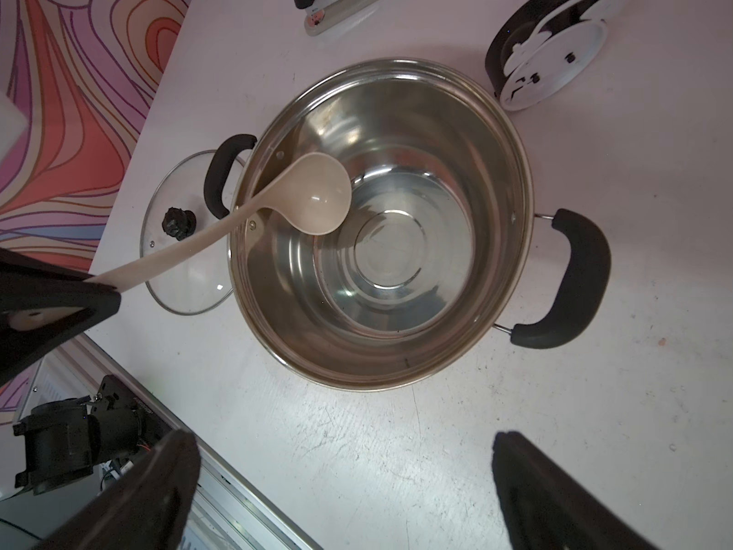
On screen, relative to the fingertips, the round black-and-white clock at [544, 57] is higher.
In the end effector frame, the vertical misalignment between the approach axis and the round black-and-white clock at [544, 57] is 0.126 m up.
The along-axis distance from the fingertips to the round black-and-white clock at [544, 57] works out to 0.262 m.
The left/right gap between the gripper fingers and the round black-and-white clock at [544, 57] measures 0.169 m right.
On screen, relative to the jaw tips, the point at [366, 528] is lower.
